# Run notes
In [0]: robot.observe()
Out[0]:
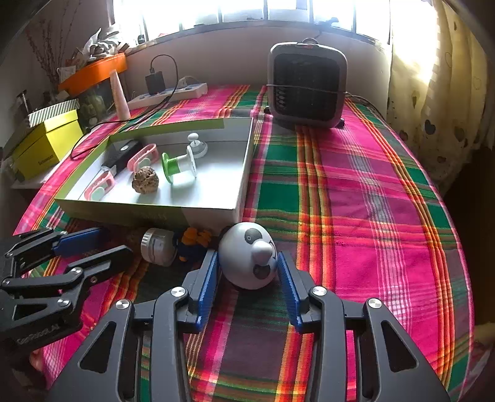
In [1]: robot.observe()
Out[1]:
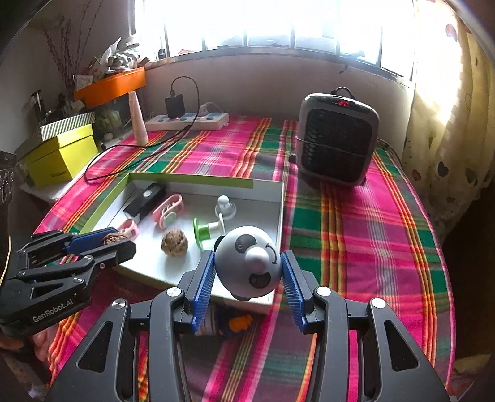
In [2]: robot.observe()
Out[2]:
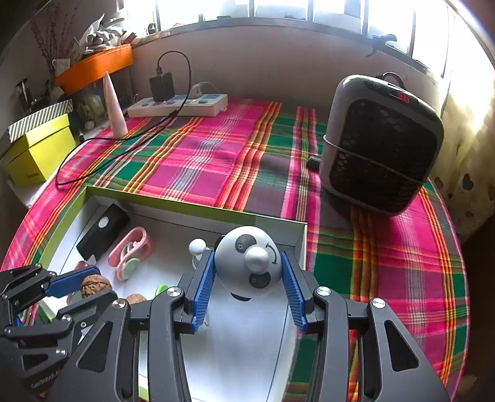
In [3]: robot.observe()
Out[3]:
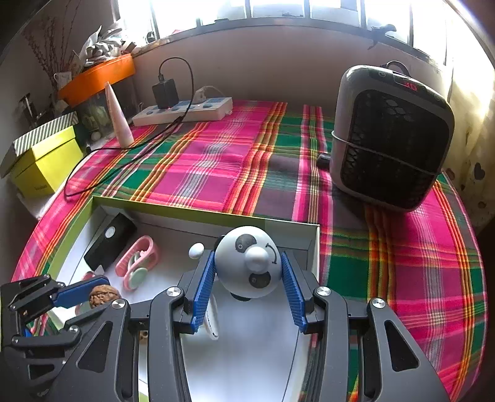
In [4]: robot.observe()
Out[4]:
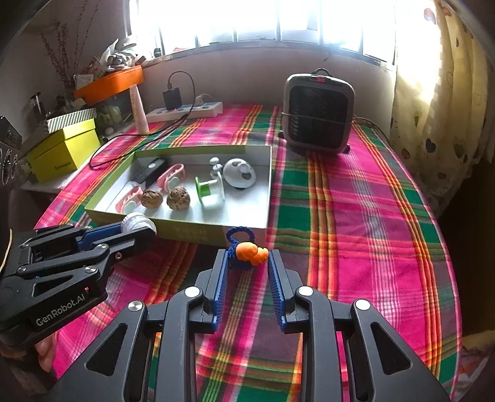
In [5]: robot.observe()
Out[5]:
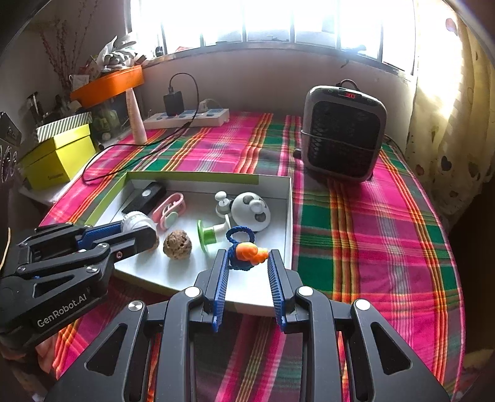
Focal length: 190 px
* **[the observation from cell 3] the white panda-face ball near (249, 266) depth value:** 103 millimetres
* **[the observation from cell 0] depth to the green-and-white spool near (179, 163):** 178 millimetres
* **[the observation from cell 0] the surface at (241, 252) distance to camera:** 108 millimetres
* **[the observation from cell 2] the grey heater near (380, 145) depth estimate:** 126 millimetres
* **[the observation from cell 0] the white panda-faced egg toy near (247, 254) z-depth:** 107 millimetres
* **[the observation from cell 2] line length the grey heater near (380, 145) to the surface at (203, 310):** 175 millimetres
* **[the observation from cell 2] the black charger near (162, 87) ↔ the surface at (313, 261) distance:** 433 millimetres
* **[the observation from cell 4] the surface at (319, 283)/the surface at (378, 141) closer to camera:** the surface at (319, 283)
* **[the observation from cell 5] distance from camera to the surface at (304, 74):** 424 millimetres
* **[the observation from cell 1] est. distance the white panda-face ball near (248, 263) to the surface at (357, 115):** 225 millimetres
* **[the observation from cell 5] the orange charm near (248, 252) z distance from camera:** 112 millimetres
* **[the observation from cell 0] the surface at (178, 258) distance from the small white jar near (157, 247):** 24 millimetres
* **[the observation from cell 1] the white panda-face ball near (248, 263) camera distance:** 104 millimetres
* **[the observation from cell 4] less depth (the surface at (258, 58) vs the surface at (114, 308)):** the surface at (114, 308)
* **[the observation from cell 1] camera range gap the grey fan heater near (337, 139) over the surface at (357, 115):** 31 millimetres
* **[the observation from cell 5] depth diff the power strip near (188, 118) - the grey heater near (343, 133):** 217 millimetres
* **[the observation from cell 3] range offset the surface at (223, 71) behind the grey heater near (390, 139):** 279 millimetres
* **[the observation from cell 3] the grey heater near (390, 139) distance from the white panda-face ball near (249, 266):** 144 millimetres
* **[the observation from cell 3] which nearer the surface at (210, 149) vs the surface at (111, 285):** the surface at (111, 285)
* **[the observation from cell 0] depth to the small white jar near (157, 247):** 118 millimetres
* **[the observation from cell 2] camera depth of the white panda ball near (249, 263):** 103 millimetres
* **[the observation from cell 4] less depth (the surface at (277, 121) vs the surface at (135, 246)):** the surface at (135, 246)
